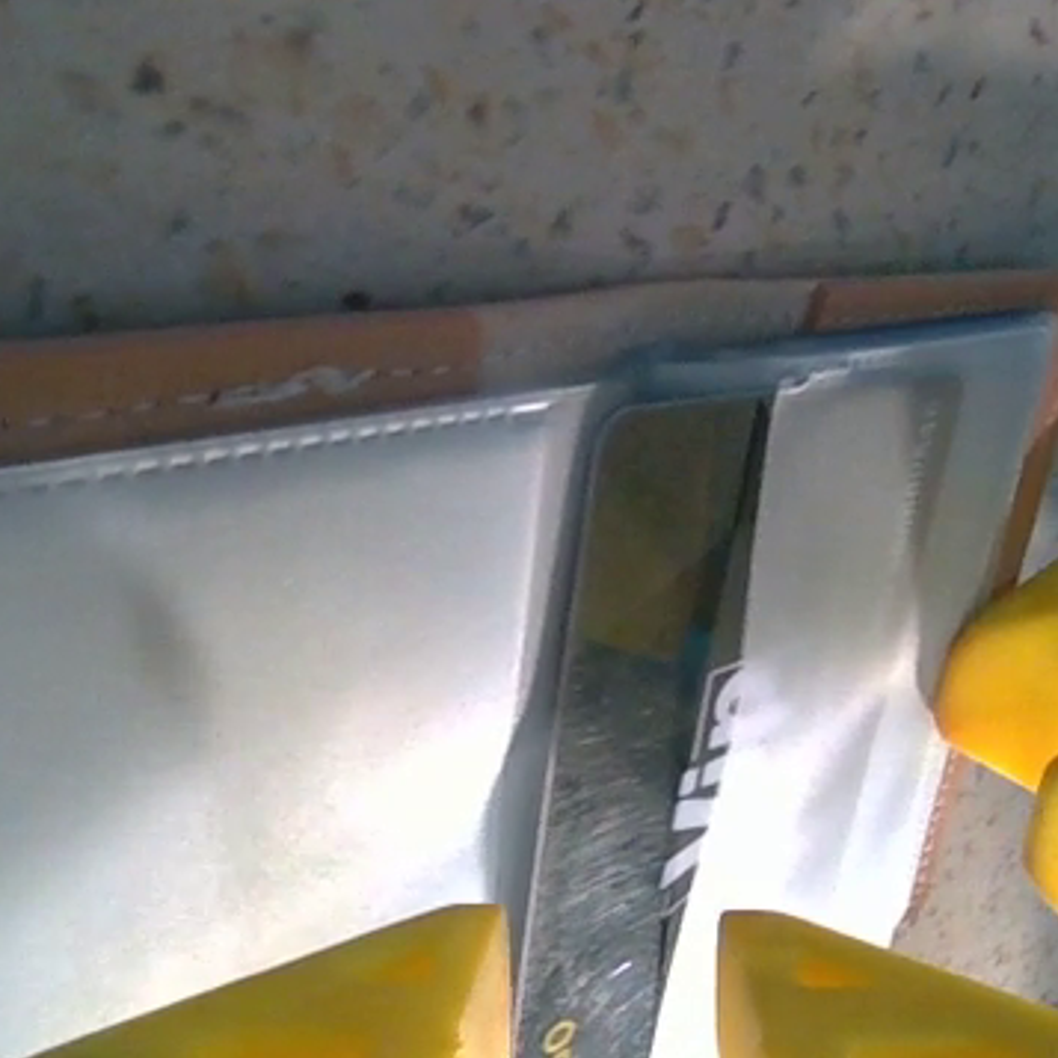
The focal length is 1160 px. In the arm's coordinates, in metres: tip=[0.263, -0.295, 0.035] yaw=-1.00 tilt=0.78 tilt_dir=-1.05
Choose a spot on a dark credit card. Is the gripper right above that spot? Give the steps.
Dark credit card: at (614, 786)
Spot straight below the gripper: (471, 854)
Gap right in the image ≈ 0.015 m
Gap up in the image ≈ 0.000 m
Image right, in the arm's axes = (cos(yaw), sin(yaw)) = (cos(-1.00), sin(-1.00)) = (0.540, -0.841)
Image up, in the arm's axes = (-sin(yaw), cos(yaw)) = (0.841, 0.540)
Move = gap right × image right + gap up × image up = 0.015 × (0.540, -0.841) + 0.000 × (0.841, 0.540) = (0.008, -0.013) m
New position = tip + move = (0.263, -0.295) + (0.008, -0.013) = (0.271, -0.308) m
Distance to move = √(0.008² + (-0.013)²) = 0.015 m
Lined up (within 0.02 m)? 0.015 < 0.02, so yes
